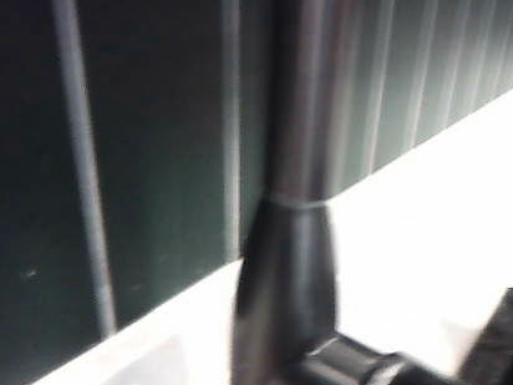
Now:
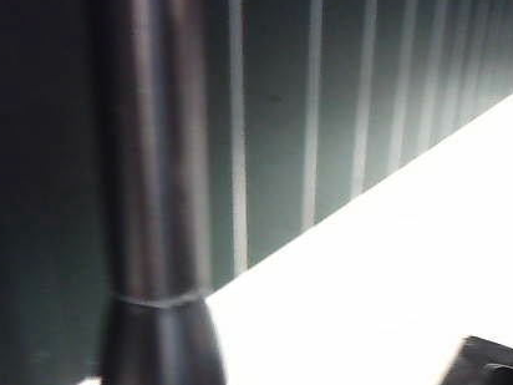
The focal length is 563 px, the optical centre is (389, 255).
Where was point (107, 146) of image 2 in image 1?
[280, 62]
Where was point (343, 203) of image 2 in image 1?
[396, 156]
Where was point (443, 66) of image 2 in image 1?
[494, 29]
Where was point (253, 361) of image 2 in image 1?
hidden
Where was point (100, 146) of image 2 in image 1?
[272, 62]
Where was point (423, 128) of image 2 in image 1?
[471, 90]
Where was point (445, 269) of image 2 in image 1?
[485, 228]
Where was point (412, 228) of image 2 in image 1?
[453, 189]
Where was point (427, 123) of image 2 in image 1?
[475, 85]
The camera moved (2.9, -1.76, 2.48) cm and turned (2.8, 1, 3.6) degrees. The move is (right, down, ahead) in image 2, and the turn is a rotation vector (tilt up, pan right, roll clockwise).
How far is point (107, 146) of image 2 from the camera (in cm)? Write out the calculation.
Match in image 1: (280, 62)
Lens distortion: small
With the camera's turn undone = (280, 62) rotated by (-2.8, -1, -3.6) degrees = (261, 99)
Parallax in x = 261 − 107 = 154 px
Pixels from centre = 261 − 389 = -128 px
Depth = (focal length × move right − pixels from centre × move ahead) / parallax = (563 × 2.9 − (-128) × 2.48) / 154 = (1632.7 − (-317.44)) / 154 = 1950.14 / 154 = 12.7 cm
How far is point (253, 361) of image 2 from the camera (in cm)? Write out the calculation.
Match in image 1: hidden, so can't triangulate
Depth ≈ 35.6 cm
